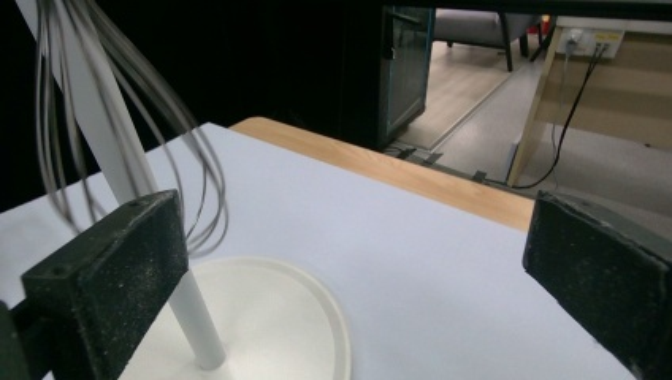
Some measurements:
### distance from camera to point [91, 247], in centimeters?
6.2

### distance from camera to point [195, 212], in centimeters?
42.3

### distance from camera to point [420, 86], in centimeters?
221.8

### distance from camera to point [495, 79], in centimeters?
280.5

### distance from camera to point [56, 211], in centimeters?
43.9

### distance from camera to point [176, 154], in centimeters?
54.4

